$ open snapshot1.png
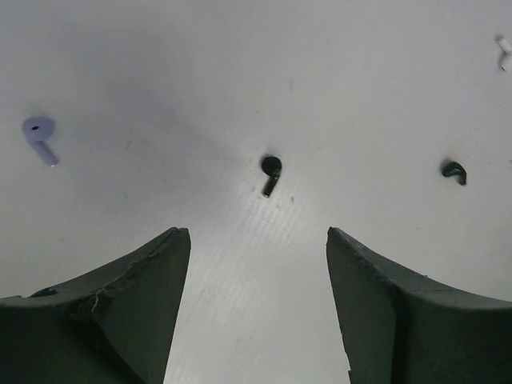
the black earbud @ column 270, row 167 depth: 24.4 centimeters
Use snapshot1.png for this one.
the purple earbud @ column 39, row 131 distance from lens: 20.3 centimeters
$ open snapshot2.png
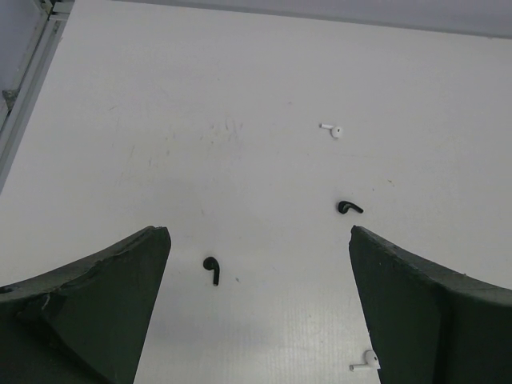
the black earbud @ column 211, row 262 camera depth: 35.3 centimeters
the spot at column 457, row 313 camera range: 6.7 centimeters
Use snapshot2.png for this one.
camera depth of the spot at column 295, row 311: 34.5 centimeters
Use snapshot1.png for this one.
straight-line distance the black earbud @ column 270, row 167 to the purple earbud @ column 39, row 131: 16.0 centimeters
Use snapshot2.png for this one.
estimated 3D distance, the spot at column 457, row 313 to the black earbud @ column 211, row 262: 30.5 centimeters
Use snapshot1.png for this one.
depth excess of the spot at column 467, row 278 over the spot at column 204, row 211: 9.1 centimeters
